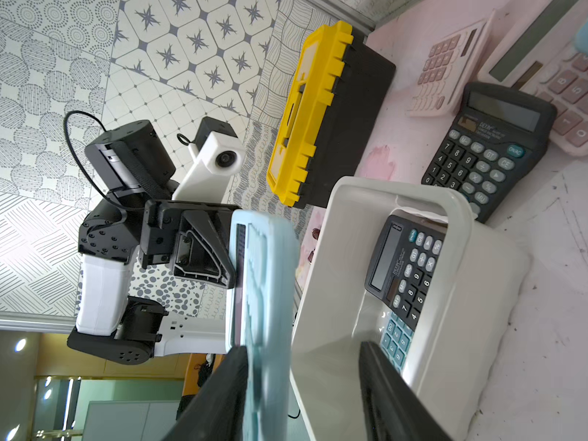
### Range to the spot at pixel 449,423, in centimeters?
24.6

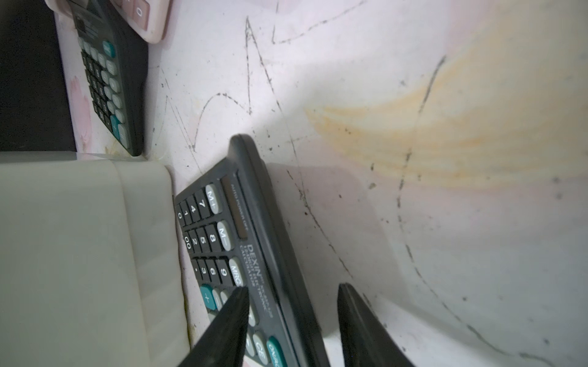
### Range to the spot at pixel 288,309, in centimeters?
9.7

